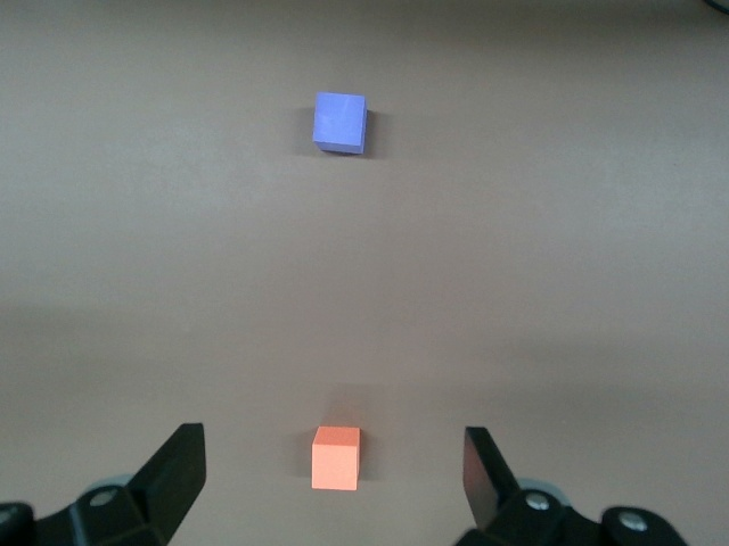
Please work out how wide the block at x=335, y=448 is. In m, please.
0.062 m
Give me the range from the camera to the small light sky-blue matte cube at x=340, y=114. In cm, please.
54.0 cm
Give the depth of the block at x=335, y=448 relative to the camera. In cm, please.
59.1 cm
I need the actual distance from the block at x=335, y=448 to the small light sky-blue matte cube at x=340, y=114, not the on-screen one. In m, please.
0.435 m
